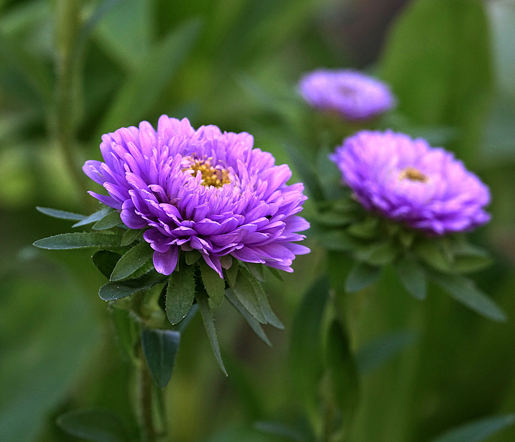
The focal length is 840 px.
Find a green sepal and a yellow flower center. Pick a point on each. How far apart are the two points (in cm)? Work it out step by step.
Green sepal: at (78, 241), depth ≈ 22.2 cm
Yellow flower center: at (209, 173), depth ≈ 24.2 cm
Offset in the image plane ≈ 3.9 cm
Depth offset = 24.2 − 22.2 = 2.0 cm
Straight-line distance = √(offset in the image plane² + depth offset²) = √(3.9² + 2.0²) = 4.4 cm
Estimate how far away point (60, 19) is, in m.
0.336
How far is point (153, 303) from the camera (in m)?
0.237
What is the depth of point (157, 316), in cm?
24.0
